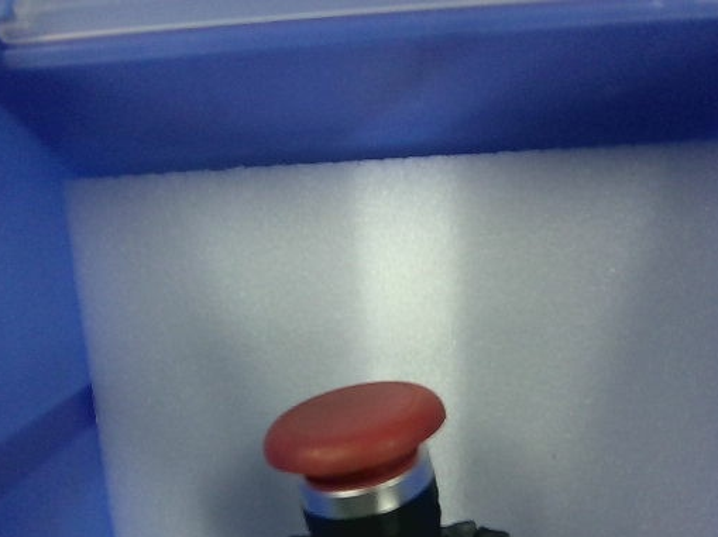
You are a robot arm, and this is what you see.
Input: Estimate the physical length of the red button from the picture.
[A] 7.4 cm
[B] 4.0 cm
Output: [B]
